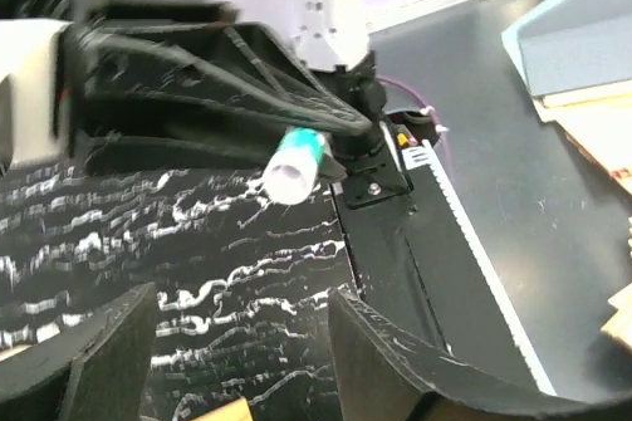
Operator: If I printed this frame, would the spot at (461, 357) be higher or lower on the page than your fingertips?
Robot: lower
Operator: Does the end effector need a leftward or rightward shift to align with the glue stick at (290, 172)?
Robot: right
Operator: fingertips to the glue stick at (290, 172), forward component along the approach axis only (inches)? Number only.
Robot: 2.5
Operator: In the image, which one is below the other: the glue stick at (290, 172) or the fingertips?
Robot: the fingertips
